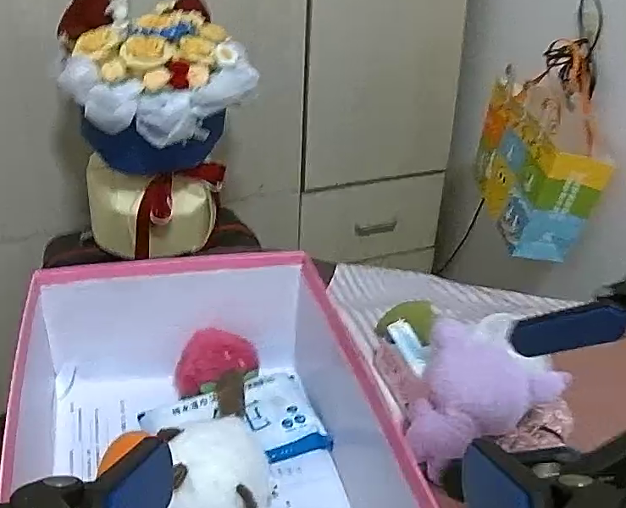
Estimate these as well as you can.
Between point [562, 146] and point [403, 334], the one that comes first in depth is point [403, 334].
From the viewpoint of this photo, point [549, 181] is 89.2 cm away.
Depth-wise, of point [2, 317] and point [195, 366], the nearer is point [195, 366].
The camera sees point [220, 379] at a depth of 44.3 cm.
In this image, the depth of point [358, 406] is roughly 37.4 cm.
